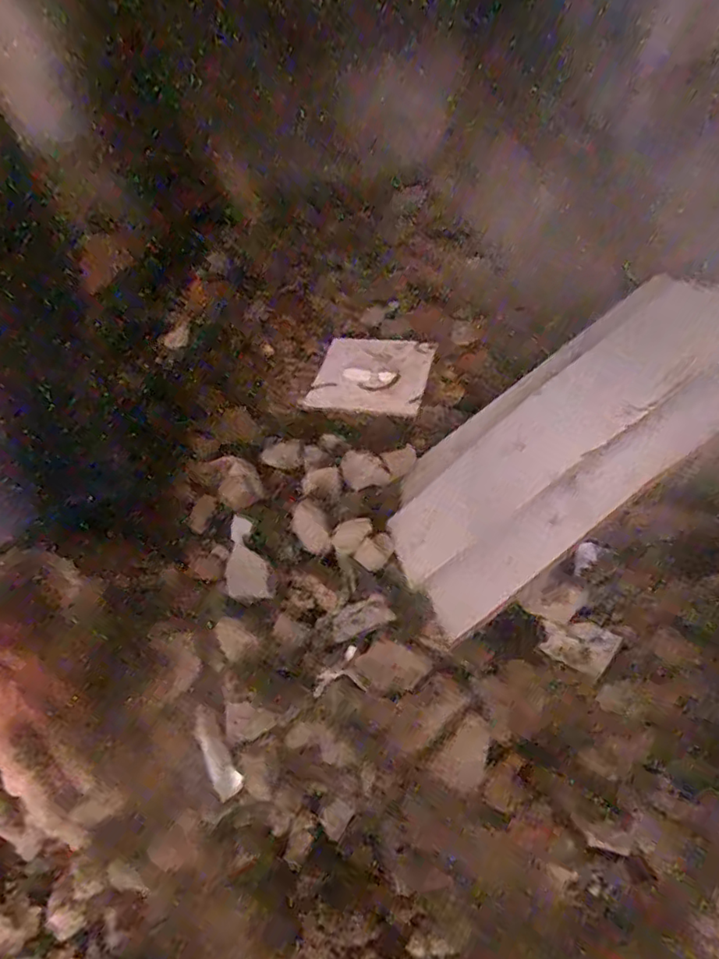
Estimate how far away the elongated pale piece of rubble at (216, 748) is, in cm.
45.6
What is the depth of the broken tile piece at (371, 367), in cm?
84.9
